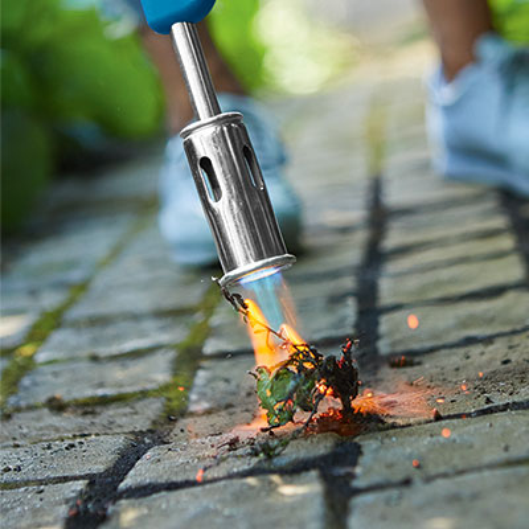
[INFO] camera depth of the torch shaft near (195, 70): 90.4 centimeters
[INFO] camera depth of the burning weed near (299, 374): 95.4 centimeters
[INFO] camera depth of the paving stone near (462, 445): 88.6 centimeters
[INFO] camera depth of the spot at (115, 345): 126.8 centimeters
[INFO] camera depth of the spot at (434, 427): 92.5 centimeters
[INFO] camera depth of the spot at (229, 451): 93.9 centimeters
